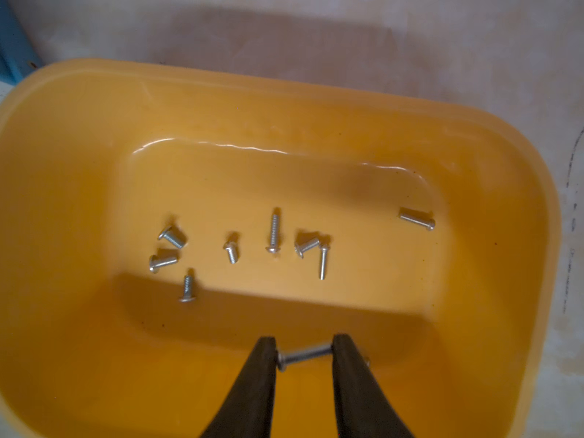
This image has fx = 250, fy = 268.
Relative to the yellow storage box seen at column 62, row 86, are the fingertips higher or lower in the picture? Lower
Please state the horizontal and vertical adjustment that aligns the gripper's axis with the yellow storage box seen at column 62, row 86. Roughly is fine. 10 centimeters to the left / 9 centimeters up
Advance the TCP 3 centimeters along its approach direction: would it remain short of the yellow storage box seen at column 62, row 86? Yes
